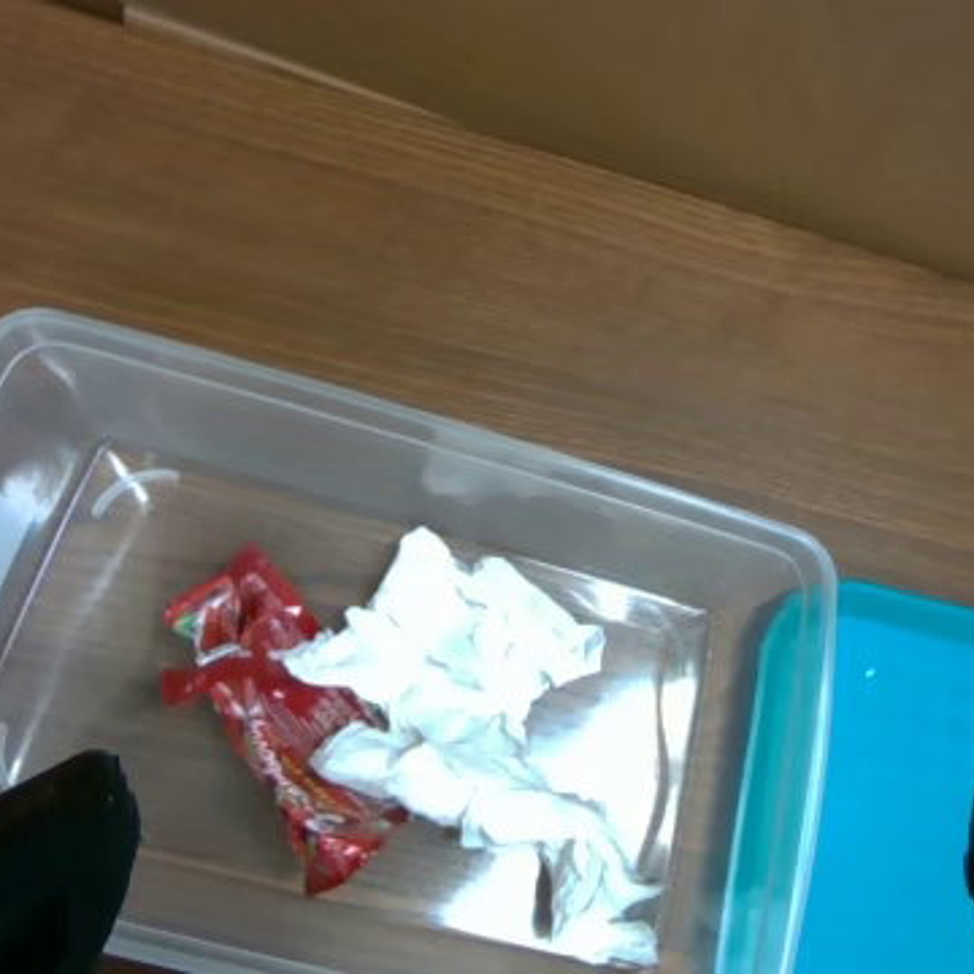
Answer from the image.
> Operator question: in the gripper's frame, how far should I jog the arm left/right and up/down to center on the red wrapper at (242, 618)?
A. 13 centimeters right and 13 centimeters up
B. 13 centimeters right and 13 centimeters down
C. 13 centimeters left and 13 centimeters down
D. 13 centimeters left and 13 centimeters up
C
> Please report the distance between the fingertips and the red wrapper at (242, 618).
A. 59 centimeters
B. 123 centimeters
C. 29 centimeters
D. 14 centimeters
C
